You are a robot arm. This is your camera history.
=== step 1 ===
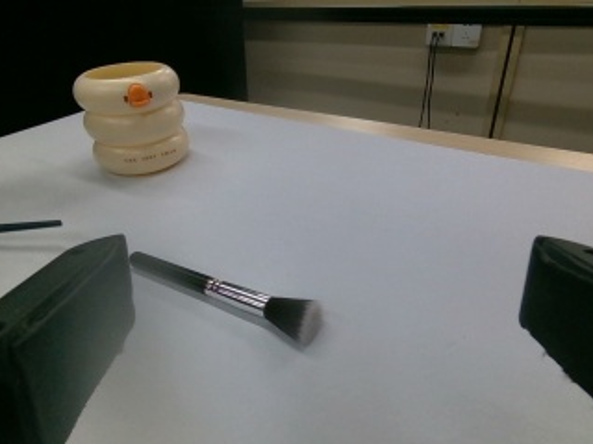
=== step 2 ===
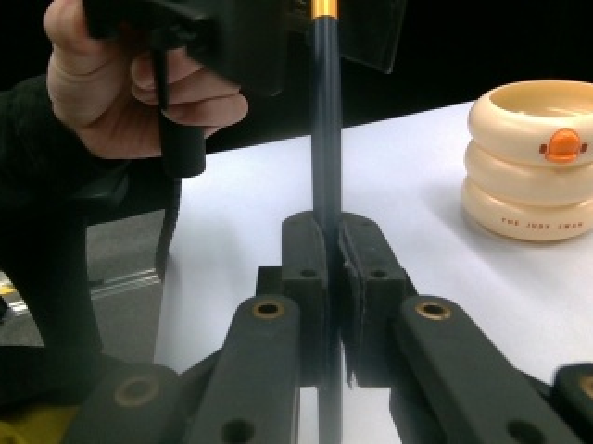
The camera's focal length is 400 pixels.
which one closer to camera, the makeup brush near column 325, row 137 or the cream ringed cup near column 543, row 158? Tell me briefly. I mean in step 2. I'd say the makeup brush.
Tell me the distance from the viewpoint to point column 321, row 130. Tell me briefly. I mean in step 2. It's 89 mm away.
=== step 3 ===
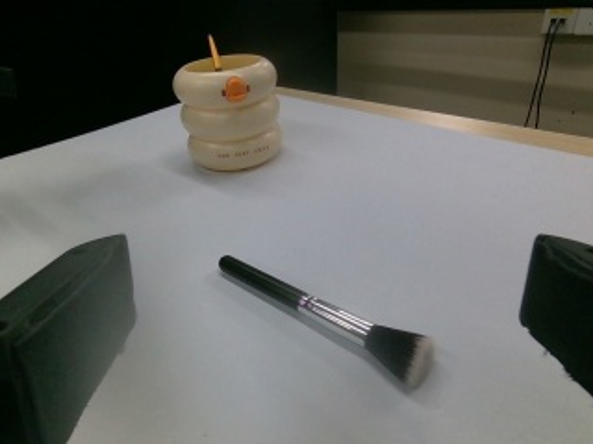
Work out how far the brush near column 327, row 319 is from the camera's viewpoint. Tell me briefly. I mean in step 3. The brush near column 327, row 319 sits about 220 mm away.
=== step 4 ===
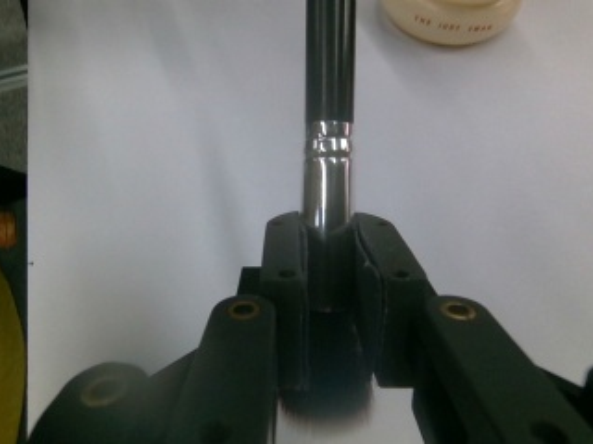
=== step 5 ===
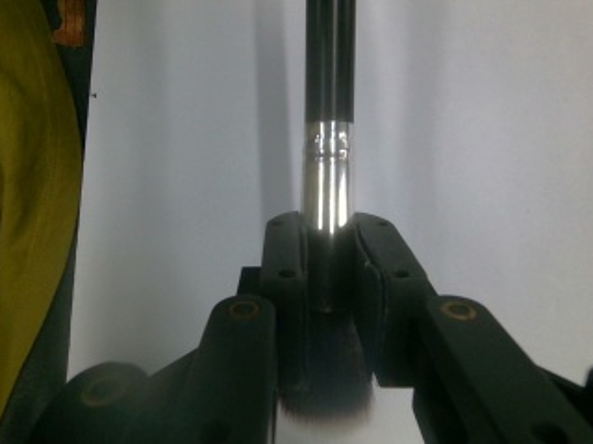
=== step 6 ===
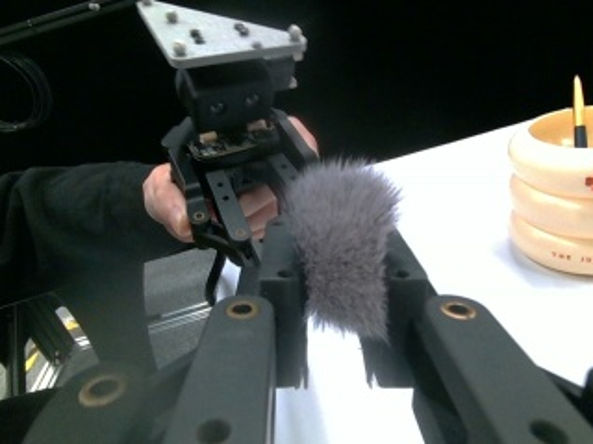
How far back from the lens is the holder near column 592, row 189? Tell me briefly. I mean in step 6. Approximately 253 mm.
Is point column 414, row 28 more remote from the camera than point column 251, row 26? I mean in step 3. yes
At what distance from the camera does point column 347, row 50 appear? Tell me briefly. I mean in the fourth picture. Approximately 90 mm.
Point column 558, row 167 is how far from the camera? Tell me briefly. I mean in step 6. 262 mm from the camera.
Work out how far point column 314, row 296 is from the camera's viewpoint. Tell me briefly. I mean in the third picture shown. Around 231 mm.
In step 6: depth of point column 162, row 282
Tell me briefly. Close to 1836 mm.
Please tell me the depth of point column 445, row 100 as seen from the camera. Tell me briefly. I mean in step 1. It's roughly 1434 mm from the lens.
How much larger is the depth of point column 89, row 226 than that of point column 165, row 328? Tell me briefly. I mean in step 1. Close to 100 mm.
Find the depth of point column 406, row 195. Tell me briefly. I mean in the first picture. Close to 357 mm.
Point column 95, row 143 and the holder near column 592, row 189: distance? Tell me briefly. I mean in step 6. They're about 1008 mm apart.
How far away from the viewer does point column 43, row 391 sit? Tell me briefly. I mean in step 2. I'd say 328 mm.
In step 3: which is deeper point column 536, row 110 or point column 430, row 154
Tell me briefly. Looks like point column 536, row 110.
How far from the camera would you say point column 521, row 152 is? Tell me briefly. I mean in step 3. The depth is 387 mm.
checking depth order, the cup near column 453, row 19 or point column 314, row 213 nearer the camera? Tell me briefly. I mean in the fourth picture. Point column 314, row 213, it seems.
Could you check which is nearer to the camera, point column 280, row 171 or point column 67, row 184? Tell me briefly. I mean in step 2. Point column 67, row 184 is closest.
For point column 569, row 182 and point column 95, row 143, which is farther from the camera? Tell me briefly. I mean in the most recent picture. Point column 95, row 143 is farther.
